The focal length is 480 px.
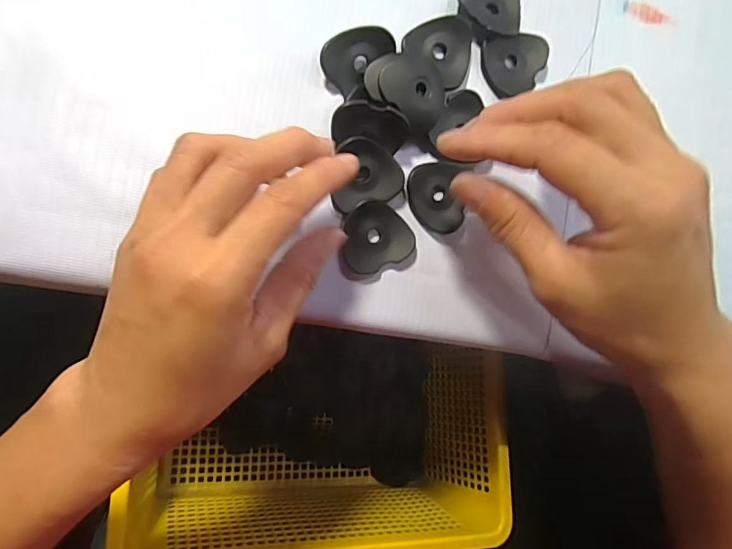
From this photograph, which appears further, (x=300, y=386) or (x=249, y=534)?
(x=300, y=386)

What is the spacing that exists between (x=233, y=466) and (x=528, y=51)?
1.257ft

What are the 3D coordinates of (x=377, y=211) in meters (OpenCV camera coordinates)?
(0.005, -0.031, 0.233)

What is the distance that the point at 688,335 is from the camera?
18.4cm

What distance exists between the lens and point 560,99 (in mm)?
180

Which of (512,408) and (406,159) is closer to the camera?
(406,159)

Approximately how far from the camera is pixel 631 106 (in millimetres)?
183

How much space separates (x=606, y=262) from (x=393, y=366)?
0.313 m

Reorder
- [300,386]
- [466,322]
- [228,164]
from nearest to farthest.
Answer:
[228,164] < [466,322] < [300,386]

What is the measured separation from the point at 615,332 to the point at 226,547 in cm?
28.8

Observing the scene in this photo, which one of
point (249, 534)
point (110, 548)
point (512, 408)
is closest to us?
point (110, 548)

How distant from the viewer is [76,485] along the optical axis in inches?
6.52

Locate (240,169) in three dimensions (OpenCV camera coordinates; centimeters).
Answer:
(-4.4, -3.6, 16.2)

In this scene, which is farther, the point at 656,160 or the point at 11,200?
the point at 11,200

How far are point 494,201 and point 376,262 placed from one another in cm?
6.3

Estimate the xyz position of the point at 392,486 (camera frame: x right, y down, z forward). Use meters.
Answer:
(0.024, 0.203, 0.462)

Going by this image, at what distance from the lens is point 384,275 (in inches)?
9.33

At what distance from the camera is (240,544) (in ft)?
1.077

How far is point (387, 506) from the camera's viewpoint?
1.365ft

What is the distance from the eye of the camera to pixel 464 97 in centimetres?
24.6

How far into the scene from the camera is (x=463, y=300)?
0.249 metres

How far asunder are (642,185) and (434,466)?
0.367 m
